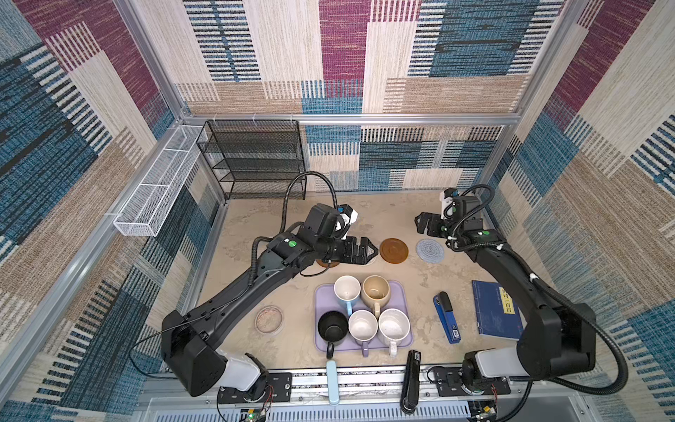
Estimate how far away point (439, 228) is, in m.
0.77
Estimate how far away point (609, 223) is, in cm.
65.3
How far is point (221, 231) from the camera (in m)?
1.11
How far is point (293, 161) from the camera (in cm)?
113.3
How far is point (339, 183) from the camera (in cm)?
122.7
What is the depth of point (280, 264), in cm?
49.7
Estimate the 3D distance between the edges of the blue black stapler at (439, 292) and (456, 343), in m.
0.15
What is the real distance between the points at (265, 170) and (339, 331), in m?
0.73
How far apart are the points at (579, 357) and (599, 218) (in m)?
0.43
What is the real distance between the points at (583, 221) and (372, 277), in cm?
60.2
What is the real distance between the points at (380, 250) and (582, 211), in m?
0.60
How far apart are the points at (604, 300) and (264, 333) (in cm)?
92.8
